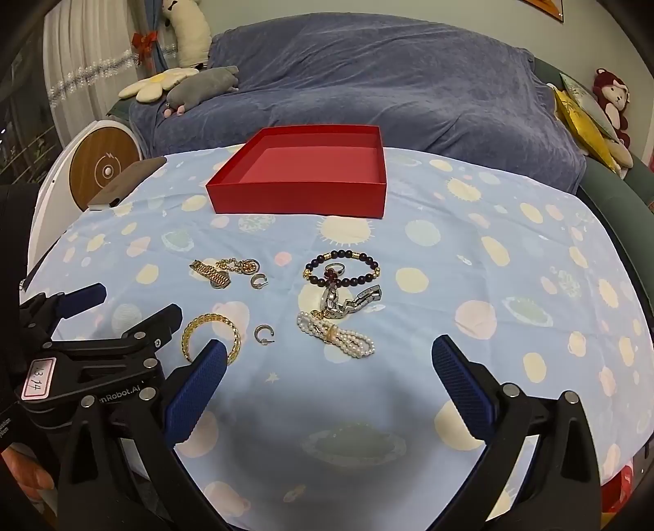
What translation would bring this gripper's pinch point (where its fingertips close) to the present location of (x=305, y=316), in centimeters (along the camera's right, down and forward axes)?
(-2.1, 0.9, 9.1)

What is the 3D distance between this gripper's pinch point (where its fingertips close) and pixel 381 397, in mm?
88

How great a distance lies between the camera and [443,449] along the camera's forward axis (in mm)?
136

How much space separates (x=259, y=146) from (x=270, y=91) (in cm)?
83.0

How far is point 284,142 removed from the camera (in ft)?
1.55

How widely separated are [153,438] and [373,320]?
195mm

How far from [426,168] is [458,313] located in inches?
11.50

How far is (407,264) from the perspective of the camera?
260 millimetres

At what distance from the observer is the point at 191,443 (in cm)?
14.1

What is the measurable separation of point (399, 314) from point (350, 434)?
0.12 m

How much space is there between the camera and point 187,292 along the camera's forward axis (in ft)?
0.80

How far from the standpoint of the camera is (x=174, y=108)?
926 mm

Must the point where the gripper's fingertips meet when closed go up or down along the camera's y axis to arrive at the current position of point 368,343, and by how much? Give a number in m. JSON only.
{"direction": "down", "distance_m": 0.029}

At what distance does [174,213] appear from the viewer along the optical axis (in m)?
0.35

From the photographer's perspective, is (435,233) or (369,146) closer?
(435,233)

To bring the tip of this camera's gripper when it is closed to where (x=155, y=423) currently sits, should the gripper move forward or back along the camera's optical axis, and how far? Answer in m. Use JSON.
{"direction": "back", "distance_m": 0.081}

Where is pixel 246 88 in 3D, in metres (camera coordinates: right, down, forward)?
(-0.445, -0.979, 1.089)

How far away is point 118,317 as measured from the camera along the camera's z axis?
21.8cm

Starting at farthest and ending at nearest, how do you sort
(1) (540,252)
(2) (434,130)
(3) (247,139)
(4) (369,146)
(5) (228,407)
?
1. (3) (247,139)
2. (2) (434,130)
3. (4) (369,146)
4. (1) (540,252)
5. (5) (228,407)

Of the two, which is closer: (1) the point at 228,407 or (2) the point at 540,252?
(1) the point at 228,407

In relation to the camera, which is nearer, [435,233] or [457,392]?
[457,392]

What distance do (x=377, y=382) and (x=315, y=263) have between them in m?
0.14

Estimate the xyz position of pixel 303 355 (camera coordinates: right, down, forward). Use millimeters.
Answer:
(-19, 75, 198)

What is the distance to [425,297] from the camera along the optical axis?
0.756ft

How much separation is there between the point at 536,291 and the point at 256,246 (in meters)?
0.34

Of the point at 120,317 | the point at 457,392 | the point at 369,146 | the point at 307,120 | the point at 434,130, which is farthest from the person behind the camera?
the point at 307,120

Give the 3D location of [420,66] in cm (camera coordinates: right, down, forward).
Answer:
(45.7, -97.3, 88.2)
